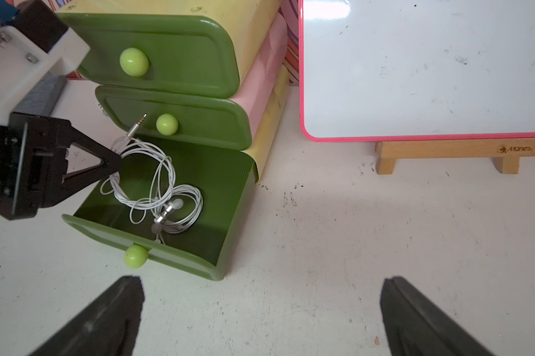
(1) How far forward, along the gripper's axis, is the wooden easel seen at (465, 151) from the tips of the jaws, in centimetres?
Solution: 21.0
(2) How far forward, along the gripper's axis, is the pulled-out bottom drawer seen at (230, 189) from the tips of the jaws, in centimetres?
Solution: 23.2
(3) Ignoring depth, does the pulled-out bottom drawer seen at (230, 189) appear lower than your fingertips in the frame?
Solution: no
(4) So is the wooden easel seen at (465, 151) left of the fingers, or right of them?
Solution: right
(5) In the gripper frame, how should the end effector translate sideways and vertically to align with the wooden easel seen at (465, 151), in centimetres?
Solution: 24.3 to the right; 5.0 down
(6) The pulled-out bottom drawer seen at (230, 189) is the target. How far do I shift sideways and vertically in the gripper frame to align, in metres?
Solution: 0.053 to the left; 0.118 down
